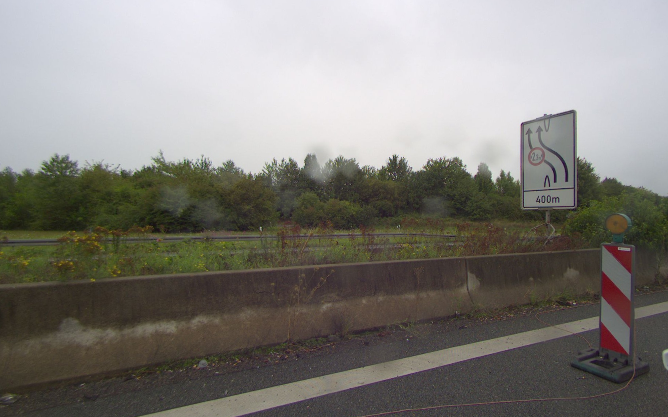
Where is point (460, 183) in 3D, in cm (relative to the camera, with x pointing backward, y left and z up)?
(-6235, -2175, 412)

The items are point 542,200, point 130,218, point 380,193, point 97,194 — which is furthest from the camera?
point 380,193

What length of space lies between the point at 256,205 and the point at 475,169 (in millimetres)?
45675

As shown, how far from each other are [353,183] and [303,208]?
23.7 metres

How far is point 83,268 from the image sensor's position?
14.1ft

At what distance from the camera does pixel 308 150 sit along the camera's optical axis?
68.1 m

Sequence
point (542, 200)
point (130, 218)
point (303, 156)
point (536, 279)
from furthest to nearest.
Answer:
point (303, 156)
point (130, 218)
point (542, 200)
point (536, 279)

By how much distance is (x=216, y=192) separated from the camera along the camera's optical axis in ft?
113

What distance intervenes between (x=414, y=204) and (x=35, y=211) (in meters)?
51.7

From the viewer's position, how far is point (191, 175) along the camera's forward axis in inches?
1545

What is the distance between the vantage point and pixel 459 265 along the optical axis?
17.7 feet

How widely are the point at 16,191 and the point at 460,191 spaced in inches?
2367

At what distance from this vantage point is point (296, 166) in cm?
6877

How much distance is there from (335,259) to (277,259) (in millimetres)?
909

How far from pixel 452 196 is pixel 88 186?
170ft

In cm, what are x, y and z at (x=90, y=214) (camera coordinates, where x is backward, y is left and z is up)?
(-3316, 2257, -58)

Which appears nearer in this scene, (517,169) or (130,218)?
(517,169)

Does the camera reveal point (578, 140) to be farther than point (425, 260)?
Yes

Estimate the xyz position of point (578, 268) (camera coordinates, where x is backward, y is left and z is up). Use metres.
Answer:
(-3.76, -2.54, -0.60)

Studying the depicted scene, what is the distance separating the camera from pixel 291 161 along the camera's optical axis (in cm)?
6762

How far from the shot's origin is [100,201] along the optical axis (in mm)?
35650

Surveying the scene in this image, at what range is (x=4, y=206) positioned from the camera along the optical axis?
36.5 metres

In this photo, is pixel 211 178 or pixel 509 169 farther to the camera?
pixel 211 178
